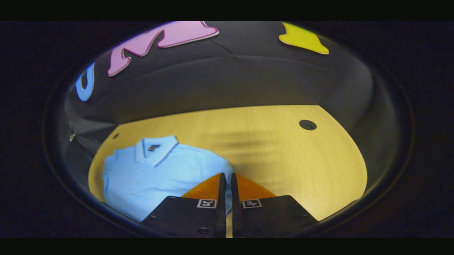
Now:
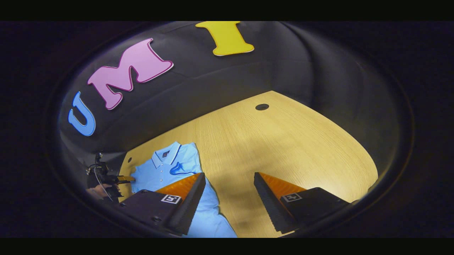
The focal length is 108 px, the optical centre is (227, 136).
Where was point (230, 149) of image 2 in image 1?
hidden
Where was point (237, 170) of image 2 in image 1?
hidden
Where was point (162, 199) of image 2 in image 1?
on the gripper
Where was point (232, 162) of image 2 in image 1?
hidden
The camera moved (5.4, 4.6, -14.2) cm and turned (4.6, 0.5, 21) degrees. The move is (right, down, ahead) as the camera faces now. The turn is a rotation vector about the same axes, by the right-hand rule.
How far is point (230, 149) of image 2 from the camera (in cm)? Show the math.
Same point in image 1: hidden, so can't triangulate
Estimated depth ≈ 32.1 cm
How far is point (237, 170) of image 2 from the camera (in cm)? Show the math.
Same point in image 1: hidden, so can't triangulate
Estimated depth ≈ 26.1 cm
